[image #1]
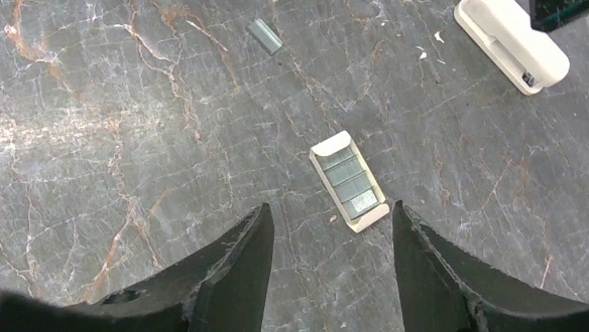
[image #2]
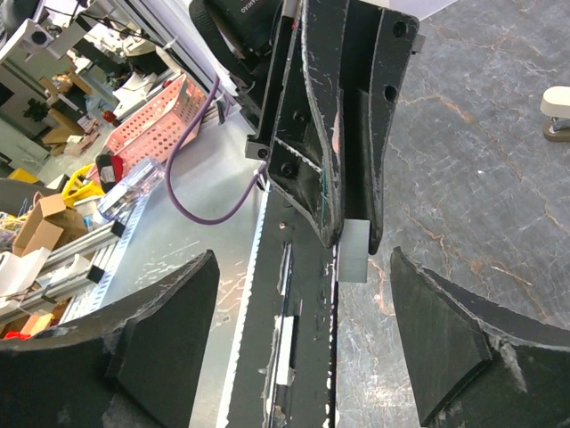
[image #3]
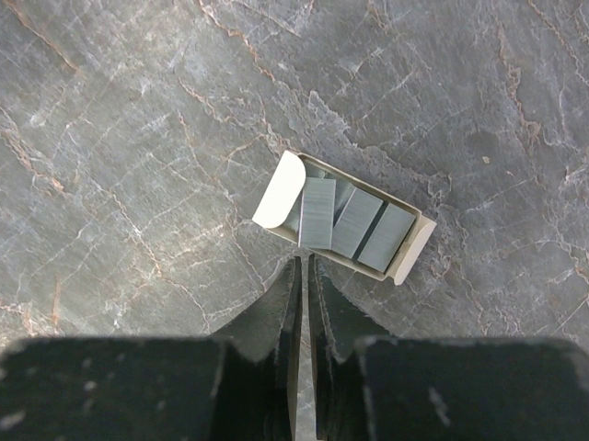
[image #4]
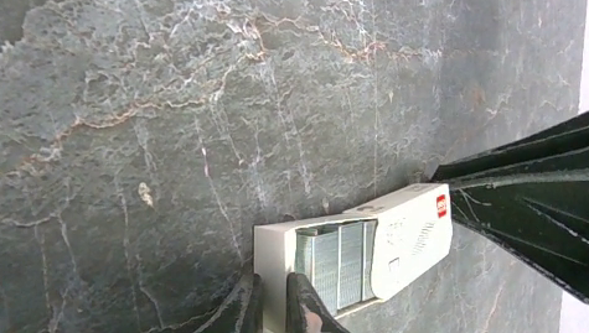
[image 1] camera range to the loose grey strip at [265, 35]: 13 inches.
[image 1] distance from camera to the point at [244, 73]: 12 inches.
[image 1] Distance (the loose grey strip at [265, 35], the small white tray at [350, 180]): 5 inches.
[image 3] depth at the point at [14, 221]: 6 inches.
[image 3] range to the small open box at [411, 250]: 6 inches.
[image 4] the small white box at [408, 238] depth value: 7 inches.
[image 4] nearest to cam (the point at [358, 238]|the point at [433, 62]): The point at [358, 238].
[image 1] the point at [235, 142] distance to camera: 12 inches.
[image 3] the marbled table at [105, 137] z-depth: 6 inches.
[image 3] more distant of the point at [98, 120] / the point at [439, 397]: The point at [98, 120].
